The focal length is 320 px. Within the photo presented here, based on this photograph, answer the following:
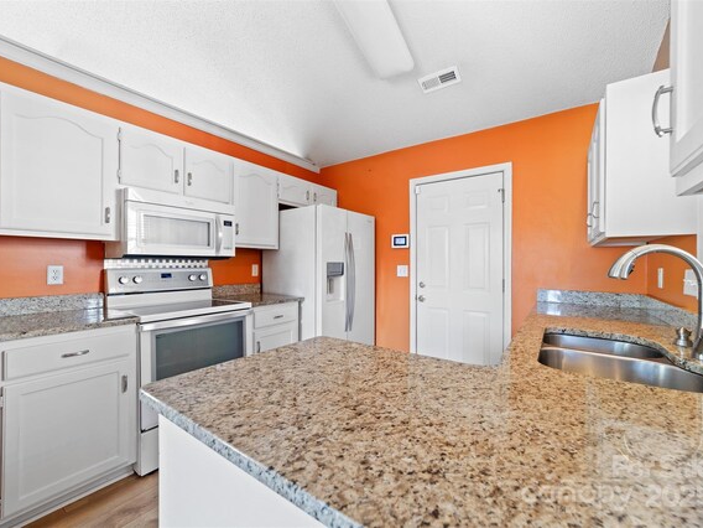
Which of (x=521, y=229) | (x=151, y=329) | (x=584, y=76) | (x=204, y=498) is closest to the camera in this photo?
(x=204, y=498)

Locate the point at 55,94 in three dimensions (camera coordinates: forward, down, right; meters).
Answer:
(1.98, -1.07, -1.87)

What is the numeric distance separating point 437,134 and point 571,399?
2856 millimetres

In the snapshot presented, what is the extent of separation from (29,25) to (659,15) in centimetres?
346

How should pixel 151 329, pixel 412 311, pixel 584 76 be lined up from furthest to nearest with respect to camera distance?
1. pixel 412 311
2. pixel 584 76
3. pixel 151 329

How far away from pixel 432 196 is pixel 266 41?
1.91 metres

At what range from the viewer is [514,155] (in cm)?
280

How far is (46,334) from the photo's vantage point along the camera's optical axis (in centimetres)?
149

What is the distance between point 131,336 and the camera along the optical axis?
1.80 meters

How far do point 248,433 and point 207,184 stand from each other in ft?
7.65

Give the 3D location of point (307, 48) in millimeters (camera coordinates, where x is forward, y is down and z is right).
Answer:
(2125, -1430, -294)

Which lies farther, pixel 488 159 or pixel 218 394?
pixel 488 159

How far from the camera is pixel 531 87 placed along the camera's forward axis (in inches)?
93.2

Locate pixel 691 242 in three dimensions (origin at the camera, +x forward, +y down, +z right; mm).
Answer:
(1555, -102, 1609)

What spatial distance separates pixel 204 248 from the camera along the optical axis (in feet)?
7.85

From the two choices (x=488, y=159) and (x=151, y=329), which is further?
(x=488, y=159)

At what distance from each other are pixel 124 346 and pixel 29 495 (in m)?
0.73

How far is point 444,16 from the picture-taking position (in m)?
1.85

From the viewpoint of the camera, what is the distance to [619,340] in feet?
4.87

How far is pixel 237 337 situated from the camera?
232 centimetres

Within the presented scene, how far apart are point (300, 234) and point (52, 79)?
1930 millimetres

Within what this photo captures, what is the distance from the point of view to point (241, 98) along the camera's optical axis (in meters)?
2.59

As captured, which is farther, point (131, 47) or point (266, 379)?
point (131, 47)
